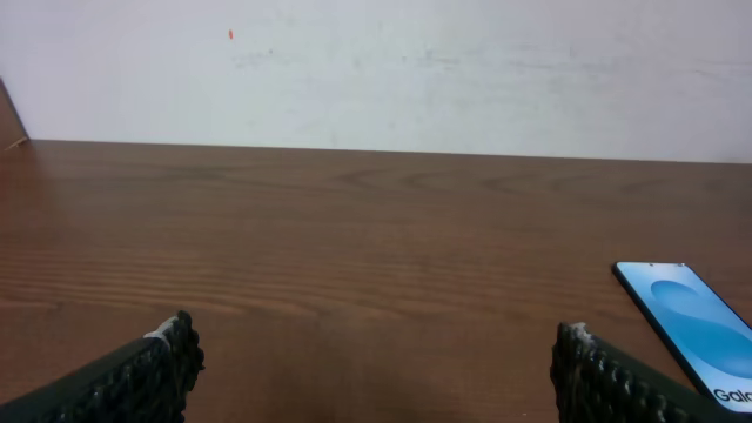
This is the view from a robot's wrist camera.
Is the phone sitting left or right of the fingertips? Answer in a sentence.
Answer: I'm going with right.
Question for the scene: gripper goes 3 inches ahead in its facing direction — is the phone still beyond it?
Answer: yes
